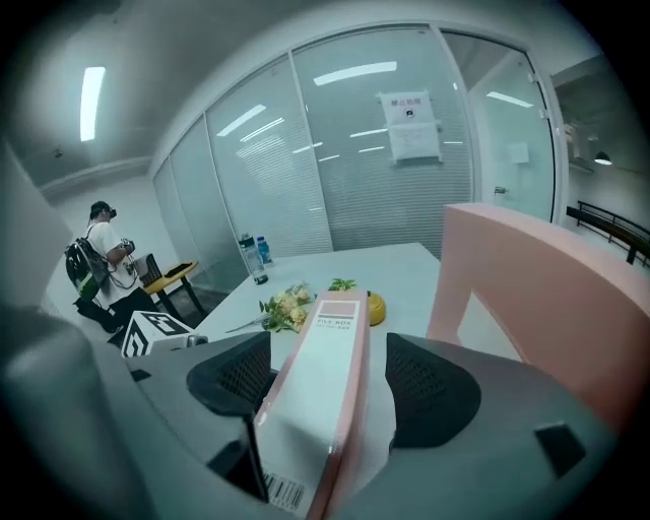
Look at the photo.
Estimate the distance from the camera to the spot at pixel (270, 274). [m] A rough figure will do. Format: JSON
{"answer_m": 0.84}
Which object, the spot at pixel (278, 295) or the spot at pixel (335, 203), has more distance to the camera? Format: JSON
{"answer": "spot at pixel (335, 203)"}
At what distance from the camera does the spot at pixel (212, 156) appear (m)? A rough figure will do. Format: JSON
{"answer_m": 1.25}
Between the spot at pixel (383, 229) and the spot at pixel (201, 177), which is further from where the shot was taken? Format: JSON
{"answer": "spot at pixel (201, 177)"}
Estimate depth: the spot at pixel (364, 219). [m] A rough figure will do. Format: JSON
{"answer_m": 1.11}
